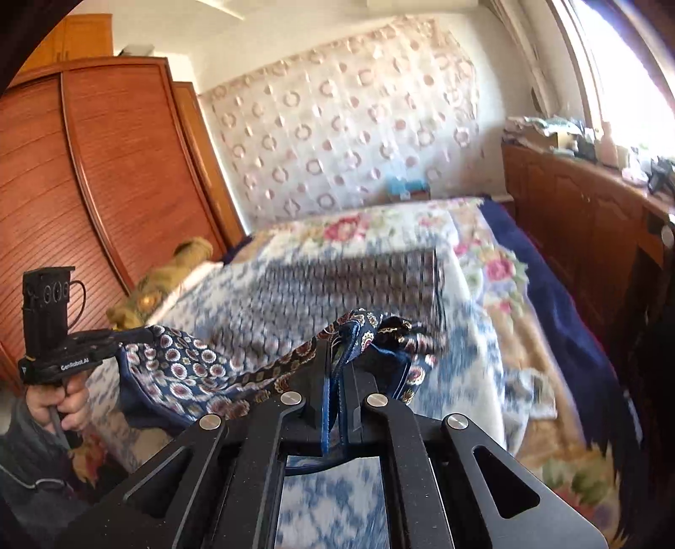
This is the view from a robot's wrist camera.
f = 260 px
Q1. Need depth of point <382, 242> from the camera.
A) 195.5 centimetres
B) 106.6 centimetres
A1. B

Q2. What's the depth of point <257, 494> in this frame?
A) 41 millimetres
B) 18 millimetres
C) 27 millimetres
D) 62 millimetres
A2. A

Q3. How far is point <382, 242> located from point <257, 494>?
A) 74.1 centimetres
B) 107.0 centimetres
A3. B

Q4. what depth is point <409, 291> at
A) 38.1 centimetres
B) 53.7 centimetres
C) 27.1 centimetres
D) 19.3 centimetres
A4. C

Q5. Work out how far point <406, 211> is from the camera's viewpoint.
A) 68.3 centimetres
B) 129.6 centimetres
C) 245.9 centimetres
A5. B

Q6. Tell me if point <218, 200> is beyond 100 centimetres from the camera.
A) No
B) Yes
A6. B

